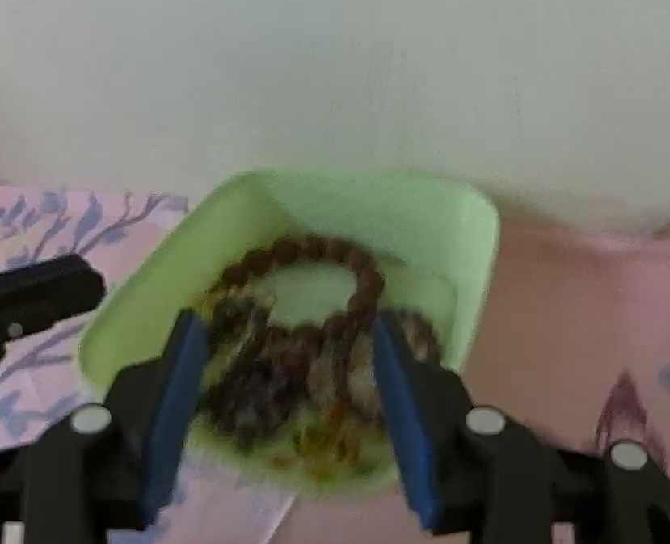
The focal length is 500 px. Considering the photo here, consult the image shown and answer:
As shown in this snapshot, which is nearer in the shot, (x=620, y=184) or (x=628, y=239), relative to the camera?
(x=620, y=184)

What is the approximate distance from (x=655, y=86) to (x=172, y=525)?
0.300 m

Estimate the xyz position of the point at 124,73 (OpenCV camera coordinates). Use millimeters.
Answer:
(-139, -130, 289)

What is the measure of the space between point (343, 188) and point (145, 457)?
0.236 meters

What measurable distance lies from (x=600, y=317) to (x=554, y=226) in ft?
0.193

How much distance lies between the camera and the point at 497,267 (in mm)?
275

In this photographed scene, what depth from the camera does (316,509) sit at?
20.4cm

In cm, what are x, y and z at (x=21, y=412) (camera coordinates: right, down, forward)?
(-19.7, 9.8, 26.6)

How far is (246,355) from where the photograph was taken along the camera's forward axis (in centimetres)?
25.1

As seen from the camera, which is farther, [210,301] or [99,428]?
[210,301]

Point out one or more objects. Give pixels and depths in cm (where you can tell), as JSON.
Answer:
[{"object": "dark bead bracelet", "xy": [254, 386]}, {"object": "brown bead bracelet", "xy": [319, 253]}, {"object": "light green tray", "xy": [473, 217], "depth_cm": 24.6}]

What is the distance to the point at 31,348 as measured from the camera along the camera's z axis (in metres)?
0.306

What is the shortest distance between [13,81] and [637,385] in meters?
0.489

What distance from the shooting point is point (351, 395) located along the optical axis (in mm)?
227

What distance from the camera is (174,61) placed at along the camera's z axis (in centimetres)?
26.8

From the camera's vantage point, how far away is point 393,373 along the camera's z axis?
0.349 ft

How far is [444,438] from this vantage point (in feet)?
0.268
